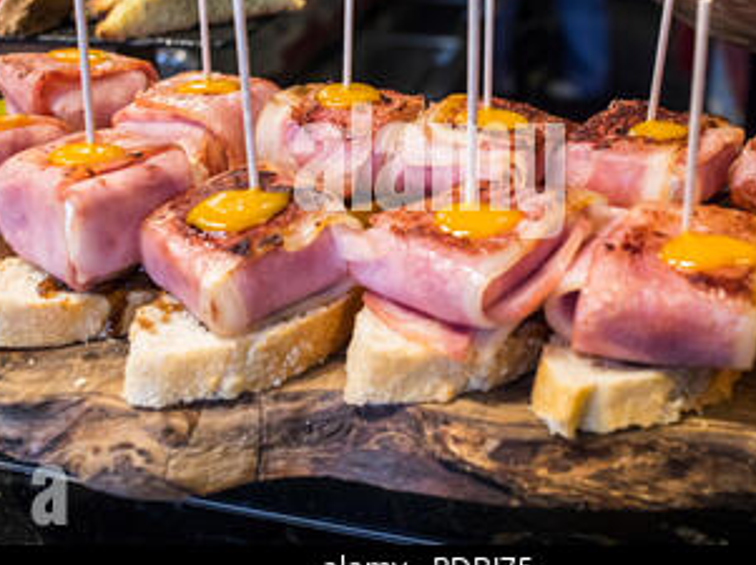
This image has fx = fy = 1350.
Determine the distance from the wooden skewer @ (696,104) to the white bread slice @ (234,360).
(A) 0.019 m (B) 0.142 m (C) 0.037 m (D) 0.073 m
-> (B) 0.142 m
